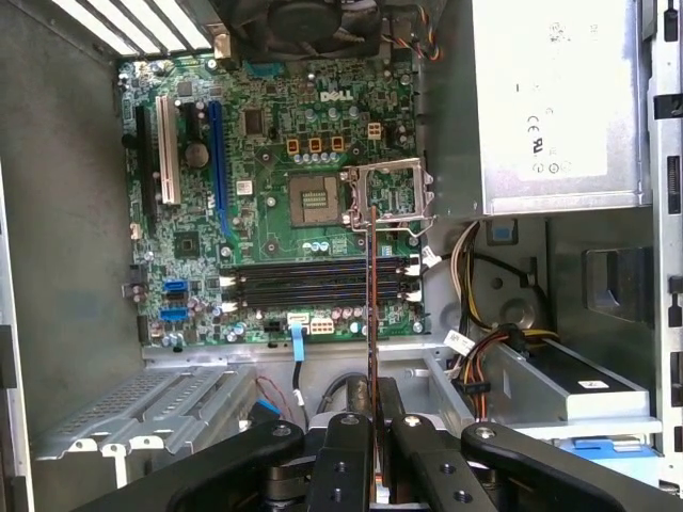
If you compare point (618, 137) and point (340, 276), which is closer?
point (618, 137)

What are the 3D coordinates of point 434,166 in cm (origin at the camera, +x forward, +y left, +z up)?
(31.8, -7.0, 7.1)

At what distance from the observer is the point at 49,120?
272mm

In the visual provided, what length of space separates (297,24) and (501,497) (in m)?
0.254

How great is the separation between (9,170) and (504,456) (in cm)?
28.4

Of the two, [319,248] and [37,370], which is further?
[319,248]

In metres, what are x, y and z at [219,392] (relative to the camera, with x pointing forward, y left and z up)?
(0.303, 0.089, -0.095)

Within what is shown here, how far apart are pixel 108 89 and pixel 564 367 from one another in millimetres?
394

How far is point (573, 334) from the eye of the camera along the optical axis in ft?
1.019

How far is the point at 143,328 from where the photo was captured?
355mm

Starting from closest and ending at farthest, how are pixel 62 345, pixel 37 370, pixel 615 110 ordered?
pixel 615 110
pixel 37 370
pixel 62 345

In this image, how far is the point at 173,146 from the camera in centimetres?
34.2

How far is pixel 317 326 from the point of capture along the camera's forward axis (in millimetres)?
345

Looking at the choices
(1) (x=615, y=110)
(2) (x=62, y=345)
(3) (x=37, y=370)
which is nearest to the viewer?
(1) (x=615, y=110)

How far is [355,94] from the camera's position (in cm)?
34.4

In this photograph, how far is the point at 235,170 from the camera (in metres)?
0.351

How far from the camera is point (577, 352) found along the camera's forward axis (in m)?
0.303

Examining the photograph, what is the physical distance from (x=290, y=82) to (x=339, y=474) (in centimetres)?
32.5

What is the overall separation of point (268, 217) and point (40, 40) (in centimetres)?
18.9

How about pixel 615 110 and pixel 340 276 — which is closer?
pixel 615 110

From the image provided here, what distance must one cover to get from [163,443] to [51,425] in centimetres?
9.1

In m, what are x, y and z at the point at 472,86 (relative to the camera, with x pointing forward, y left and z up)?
(0.210, -0.065, 0.087)

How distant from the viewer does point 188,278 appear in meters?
0.356
